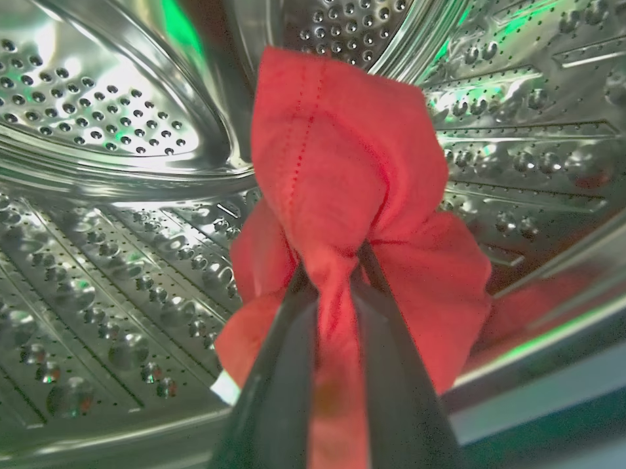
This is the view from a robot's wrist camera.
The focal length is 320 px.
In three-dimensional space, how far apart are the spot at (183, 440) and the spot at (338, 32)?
336 mm
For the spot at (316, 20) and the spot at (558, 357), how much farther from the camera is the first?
187 mm
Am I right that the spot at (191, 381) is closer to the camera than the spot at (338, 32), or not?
yes
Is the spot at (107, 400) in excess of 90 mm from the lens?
yes
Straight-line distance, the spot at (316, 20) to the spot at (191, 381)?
306 mm
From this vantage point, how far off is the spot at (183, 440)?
153 mm
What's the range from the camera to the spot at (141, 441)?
149 mm
